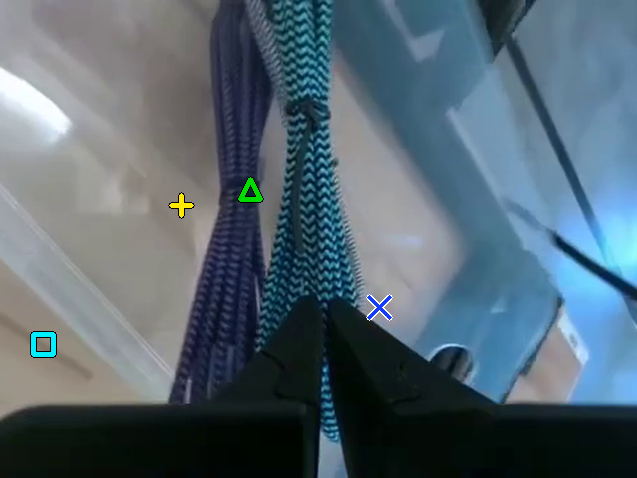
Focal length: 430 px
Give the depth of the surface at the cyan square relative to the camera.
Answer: 14.1 cm.
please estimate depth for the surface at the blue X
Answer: 23.0 cm.
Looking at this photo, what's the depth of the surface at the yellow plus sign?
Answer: 16.6 cm.
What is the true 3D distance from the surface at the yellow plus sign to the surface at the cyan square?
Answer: 6.9 cm.
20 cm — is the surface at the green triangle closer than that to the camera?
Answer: Yes.
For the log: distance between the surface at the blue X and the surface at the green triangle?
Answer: 12.3 cm.
